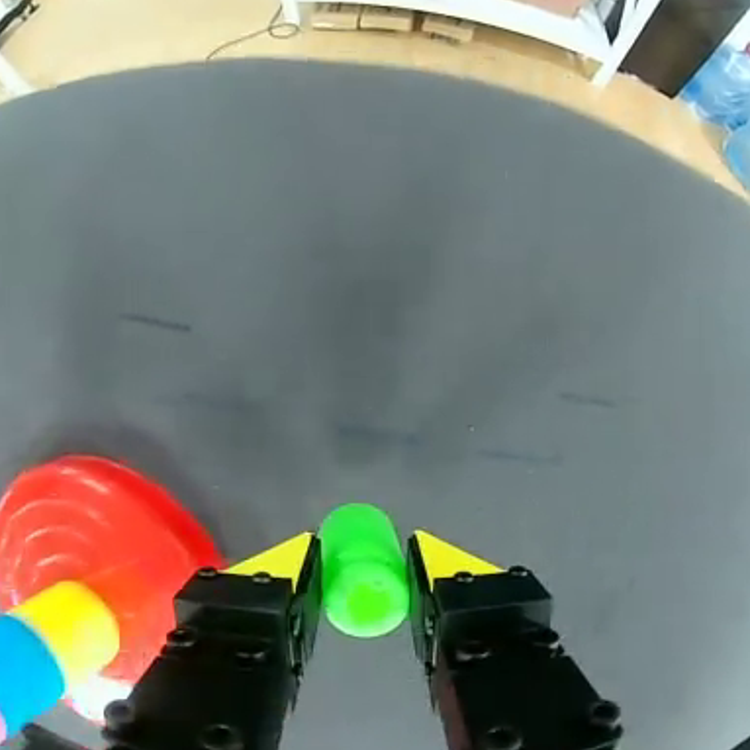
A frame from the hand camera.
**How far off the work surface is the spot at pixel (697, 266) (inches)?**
roughly 0.0 inches

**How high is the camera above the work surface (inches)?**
roughly 7.2 inches

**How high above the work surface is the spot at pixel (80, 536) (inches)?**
roughly 0.9 inches

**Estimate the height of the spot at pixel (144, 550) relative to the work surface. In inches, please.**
roughly 0.9 inches

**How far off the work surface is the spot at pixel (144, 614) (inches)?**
roughly 0.9 inches

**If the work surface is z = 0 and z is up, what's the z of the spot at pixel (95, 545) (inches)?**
roughly 0.9 inches

